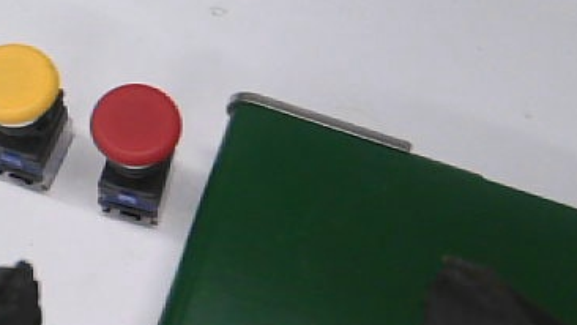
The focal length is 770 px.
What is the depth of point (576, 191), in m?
0.413
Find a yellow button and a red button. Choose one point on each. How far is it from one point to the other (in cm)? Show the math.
Yellow button: at (11, 84), depth ≈ 32.6 cm
Red button: at (134, 120), depth ≈ 32.4 cm
Gap in the image plane ≈ 5.4 cm
Depth gap = 32.6 - 32.4 = 0.2 cm
Total distance = sqrt(gap in the image plane^2 + depth gap^2) = sqrt(5.4^2 + 0.2^2) = 5.4 cm
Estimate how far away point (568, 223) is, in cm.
32.8
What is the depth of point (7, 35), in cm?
42.4
